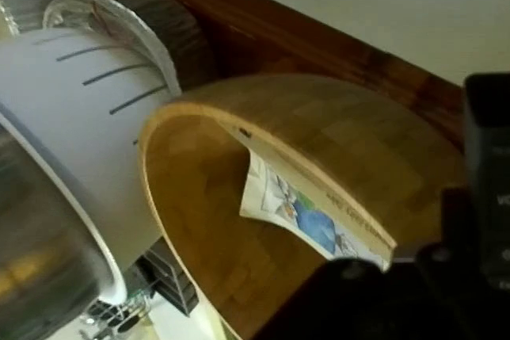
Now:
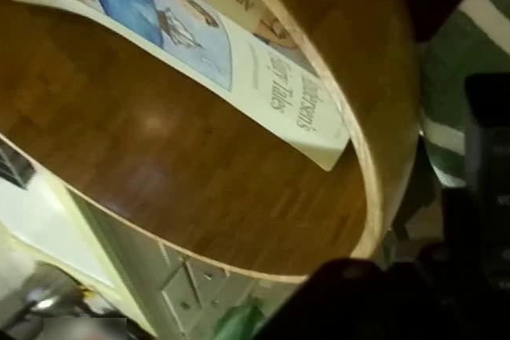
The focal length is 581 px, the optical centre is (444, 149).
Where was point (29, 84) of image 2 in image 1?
[238, 271]
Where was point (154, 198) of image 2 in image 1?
out of view
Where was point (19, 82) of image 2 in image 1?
[232, 270]
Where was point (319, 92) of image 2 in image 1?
hidden
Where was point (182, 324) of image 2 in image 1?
out of view
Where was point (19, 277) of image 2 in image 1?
out of view
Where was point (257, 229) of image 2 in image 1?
out of view
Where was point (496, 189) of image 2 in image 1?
moved
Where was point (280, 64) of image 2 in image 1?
hidden
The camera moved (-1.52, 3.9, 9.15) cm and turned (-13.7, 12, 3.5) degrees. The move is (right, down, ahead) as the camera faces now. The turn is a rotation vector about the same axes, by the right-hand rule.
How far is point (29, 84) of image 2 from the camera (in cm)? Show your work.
Same point in image 1: (238, 271)
Lens distortion: small
Without the rotation = (238, 271) rotated by (13.7, -12, -3.5) degrees = (99, 152)
Shift in x = 99 - 29 = 70 px
Pixels from centre = 99 - 444 = -345 px
Depth = (focal length × move right - pixels from centre × move ahead) / shift = (581 × (-1.52) - (-345) × 9.15) / 70 = (-883.12 - (-3156.75)) / 70 = 2273.63 / 70 = 32.5 cm
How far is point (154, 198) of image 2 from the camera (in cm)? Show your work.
Same point in image 1: out of view, so can't triangulate
Estimated depth ≈ 35.1 cm
